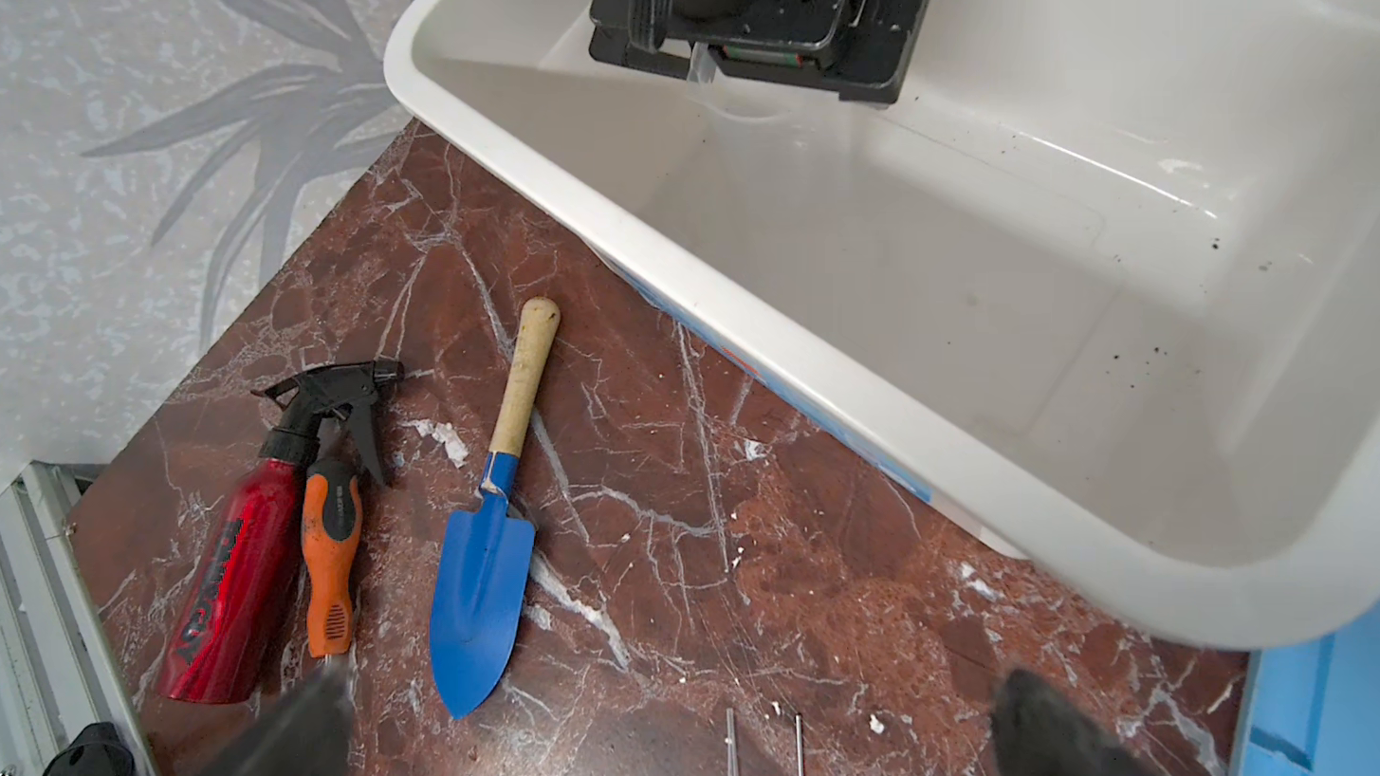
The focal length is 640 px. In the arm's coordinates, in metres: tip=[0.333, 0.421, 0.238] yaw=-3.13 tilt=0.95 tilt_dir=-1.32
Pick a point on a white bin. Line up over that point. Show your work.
White bin: at (1156, 288)
Going straight down, the gripper lands at: (813, 671)
Offset right in the picture ≈ 0.176 m
Offset up in the picture ≈ 0.150 m
Picture right, in the arm's axes = (cos(yaw), sin(yaw)) = (cos(-3.13), sin(-3.13)) = (-1.000, -0.012)
Picture up, in the arm's axes = (-sin(yaw), cos(yaw)) = (0.012, -1.000)
Move = offset right × picture right + offset up × picture up = 0.176 × (-1.000, -0.012) + 0.150 × (0.012, -1.000) = (-0.174, -0.152) m
Goal = tip + move = (0.333, 0.421) + (-0.174, -0.152) = (0.159, 0.269) m
Length of the move = √((-0.174)² + (-0.152)²) = 0.231 m
Lined up to begin with (within 0.02 m)? 0.231 ≥ 0.02, so no
